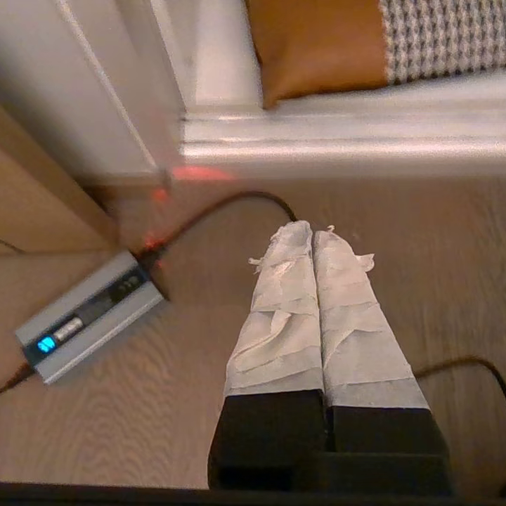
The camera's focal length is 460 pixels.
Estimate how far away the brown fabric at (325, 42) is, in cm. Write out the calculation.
Actual size ≈ 18.7 cm
Edges: (256, 54), (383, 33)
Size in pixels = √((383 − 256)² + (54 − 33)²) = 129 px
Depth = focal length × actual size / size in pixels = 460 × 18.7 / 129 = 66.7 cm
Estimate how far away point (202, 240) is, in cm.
77.2
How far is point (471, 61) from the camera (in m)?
0.683
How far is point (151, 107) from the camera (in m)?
0.583
